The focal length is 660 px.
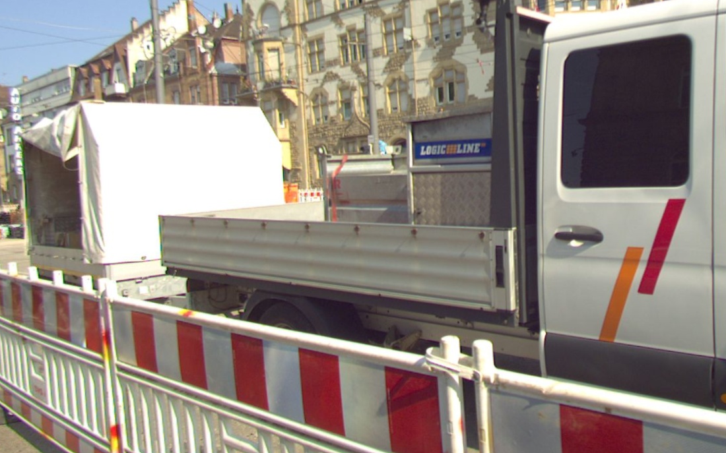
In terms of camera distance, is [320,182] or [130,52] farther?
[130,52]

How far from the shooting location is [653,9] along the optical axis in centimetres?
272

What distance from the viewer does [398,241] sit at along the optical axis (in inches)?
145

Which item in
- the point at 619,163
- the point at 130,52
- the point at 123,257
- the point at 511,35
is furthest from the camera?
the point at 130,52

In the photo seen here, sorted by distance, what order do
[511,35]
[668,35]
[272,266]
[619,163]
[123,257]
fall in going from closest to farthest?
[668,35]
[619,163]
[511,35]
[272,266]
[123,257]

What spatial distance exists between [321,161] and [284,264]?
881 mm

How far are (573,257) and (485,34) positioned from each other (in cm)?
112

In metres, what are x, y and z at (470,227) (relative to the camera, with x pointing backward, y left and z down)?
(-3.45, -0.57, 0.01)

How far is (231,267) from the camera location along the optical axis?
4.87 metres

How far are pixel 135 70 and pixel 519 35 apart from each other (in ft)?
228

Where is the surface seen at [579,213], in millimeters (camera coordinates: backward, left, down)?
(-2945, -999, -53)

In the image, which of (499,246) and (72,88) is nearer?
(499,246)

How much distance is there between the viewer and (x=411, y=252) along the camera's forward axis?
3.59 meters

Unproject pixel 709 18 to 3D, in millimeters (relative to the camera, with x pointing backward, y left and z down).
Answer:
(-2534, -1427, -834)

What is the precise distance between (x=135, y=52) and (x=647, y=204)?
233 feet

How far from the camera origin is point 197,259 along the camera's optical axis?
5.19 metres

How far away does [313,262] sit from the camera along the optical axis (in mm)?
4184

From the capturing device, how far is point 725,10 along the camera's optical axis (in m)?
2.50

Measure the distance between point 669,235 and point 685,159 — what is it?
32cm

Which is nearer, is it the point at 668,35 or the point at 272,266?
the point at 668,35

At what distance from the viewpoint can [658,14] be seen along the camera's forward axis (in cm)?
272

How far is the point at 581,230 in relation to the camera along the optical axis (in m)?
2.96

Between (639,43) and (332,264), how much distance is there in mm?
2161
